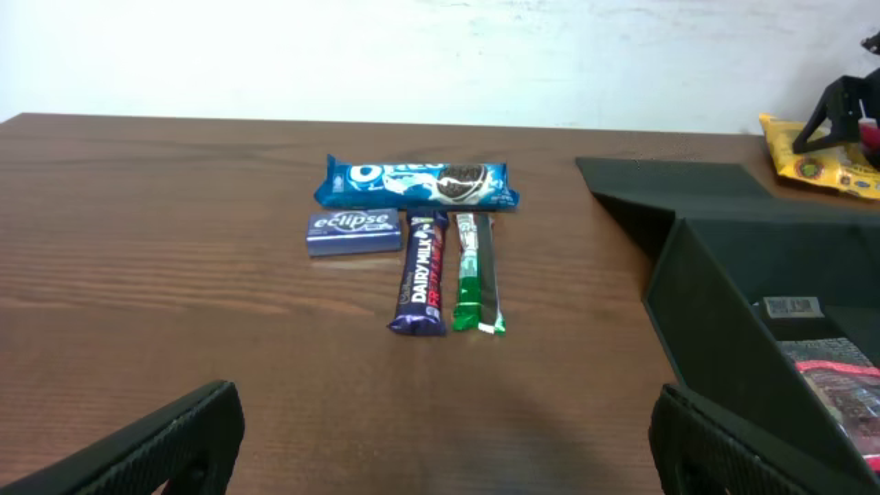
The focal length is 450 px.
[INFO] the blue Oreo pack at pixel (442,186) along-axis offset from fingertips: 12.7 inches
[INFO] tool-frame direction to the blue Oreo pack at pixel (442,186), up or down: down
